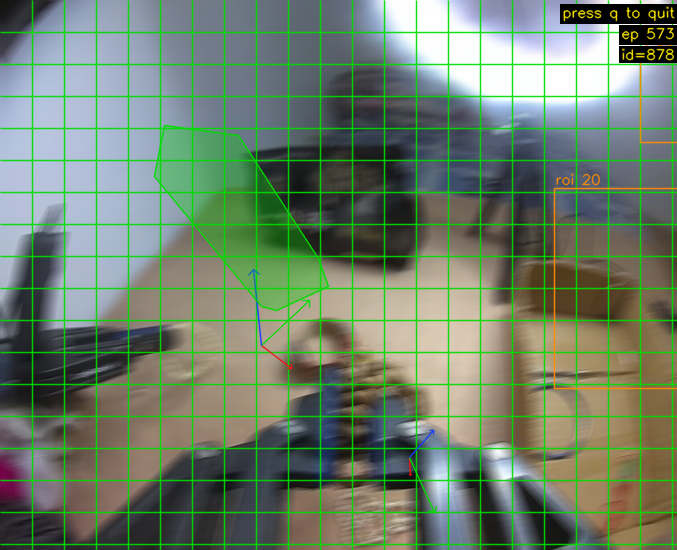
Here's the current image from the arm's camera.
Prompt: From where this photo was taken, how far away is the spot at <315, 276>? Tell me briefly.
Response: Roughly 35.6 cm.

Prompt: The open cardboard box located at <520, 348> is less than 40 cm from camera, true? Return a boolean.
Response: true

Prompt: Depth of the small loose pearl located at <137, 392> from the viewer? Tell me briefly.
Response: Roughly 25.9 cm.

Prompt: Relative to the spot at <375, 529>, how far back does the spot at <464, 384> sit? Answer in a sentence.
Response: The spot at <464, 384> is 7.7 cm farther back.

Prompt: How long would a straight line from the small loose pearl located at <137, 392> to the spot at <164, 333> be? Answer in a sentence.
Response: It comes to 14.7 cm.

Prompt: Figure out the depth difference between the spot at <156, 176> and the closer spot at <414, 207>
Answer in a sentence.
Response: My estimate is 15.2 cm.

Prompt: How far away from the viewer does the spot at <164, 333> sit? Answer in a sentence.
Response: It's 20.3 cm away.

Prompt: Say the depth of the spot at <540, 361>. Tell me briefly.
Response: Around 20.1 cm.

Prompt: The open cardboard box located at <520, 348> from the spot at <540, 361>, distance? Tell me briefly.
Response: Close to 5.7 cm.

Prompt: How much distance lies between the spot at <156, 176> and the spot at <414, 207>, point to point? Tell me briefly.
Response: Best guess: 50.5 cm.

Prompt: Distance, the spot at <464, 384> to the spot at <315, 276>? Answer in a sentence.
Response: I get 21.9 cm.

